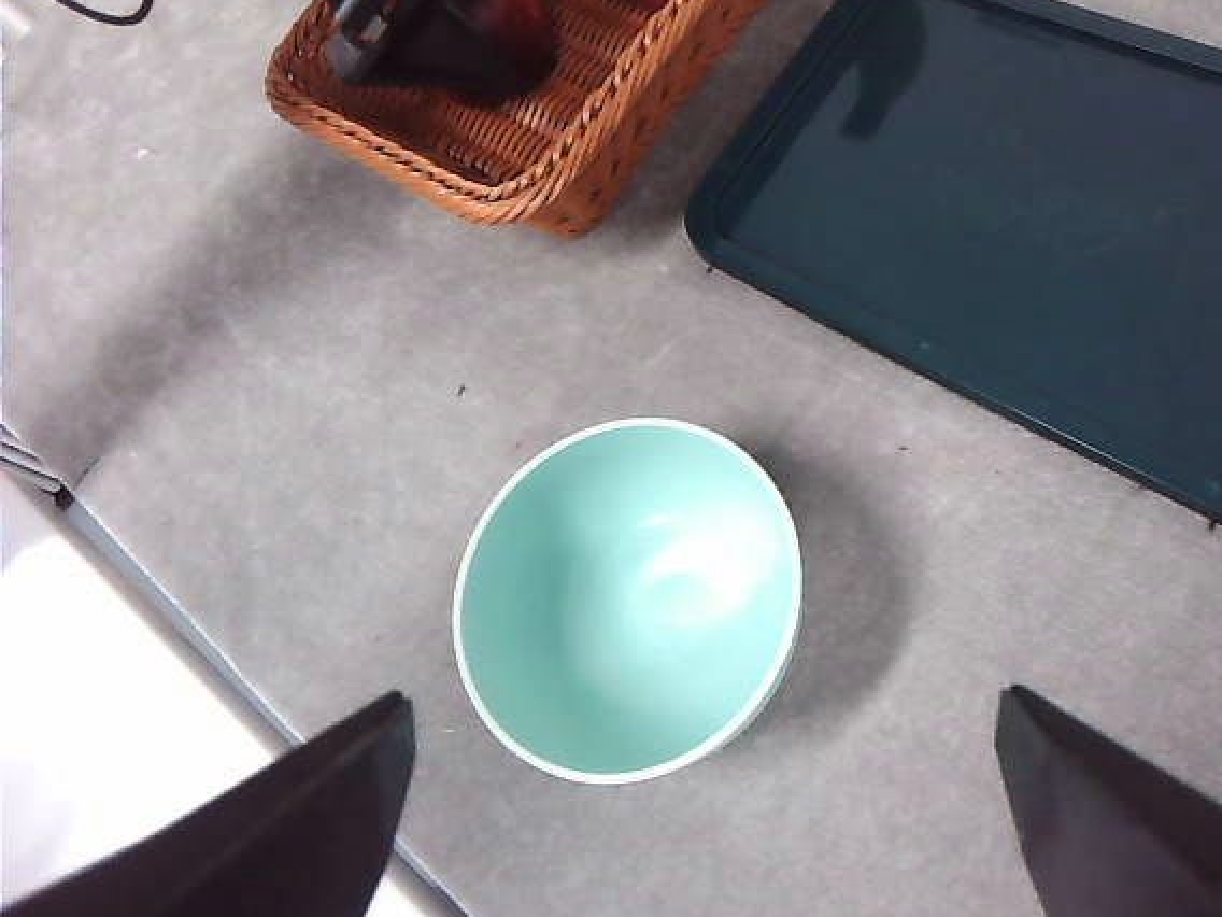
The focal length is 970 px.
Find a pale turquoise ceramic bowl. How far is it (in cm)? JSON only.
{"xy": [627, 597], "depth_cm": 36.6}
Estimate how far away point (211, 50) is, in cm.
57.9
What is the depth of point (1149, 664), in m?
0.306
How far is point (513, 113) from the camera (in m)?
0.468
